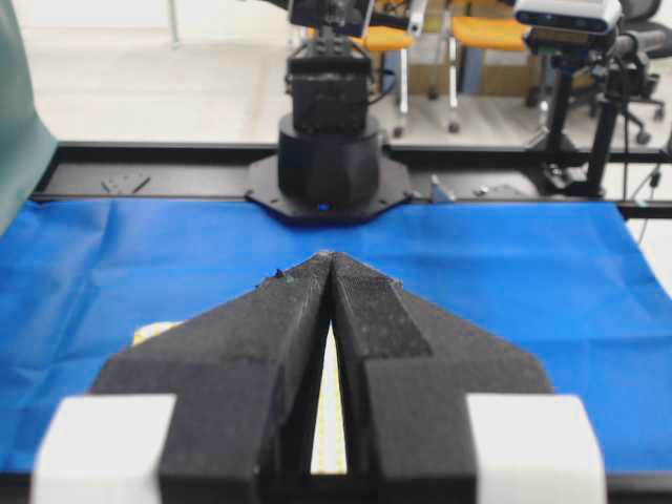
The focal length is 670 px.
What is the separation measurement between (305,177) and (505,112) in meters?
2.775

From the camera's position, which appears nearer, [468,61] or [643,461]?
[643,461]

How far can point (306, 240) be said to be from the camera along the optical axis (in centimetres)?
72.3

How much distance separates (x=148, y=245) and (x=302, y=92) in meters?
0.231

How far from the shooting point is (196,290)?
0.153 meters

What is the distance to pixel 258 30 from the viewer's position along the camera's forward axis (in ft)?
13.748

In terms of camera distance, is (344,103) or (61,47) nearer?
(344,103)

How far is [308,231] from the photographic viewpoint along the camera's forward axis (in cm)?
73.9

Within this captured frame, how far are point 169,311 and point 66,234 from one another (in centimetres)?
64.2

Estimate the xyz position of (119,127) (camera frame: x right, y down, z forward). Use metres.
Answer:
(-0.963, -0.565, 3.135)

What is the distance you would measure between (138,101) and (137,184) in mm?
2782

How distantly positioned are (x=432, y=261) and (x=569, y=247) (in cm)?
15.1

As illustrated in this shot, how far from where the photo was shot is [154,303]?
128 millimetres

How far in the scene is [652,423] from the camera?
3.44 inches

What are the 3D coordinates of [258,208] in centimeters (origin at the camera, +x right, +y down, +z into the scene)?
(-7.6, -4.6, 78.1)

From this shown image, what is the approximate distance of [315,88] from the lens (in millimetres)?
698

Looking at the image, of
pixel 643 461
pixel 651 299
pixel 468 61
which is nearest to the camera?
pixel 643 461

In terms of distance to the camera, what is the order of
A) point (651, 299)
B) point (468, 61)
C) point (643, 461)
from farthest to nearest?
point (468, 61) > point (651, 299) > point (643, 461)

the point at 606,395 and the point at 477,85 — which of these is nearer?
the point at 606,395

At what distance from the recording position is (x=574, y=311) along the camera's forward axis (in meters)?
0.115

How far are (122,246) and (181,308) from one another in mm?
597

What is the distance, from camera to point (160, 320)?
131 mm

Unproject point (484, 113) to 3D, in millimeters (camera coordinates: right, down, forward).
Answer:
(790, -659, 3287)
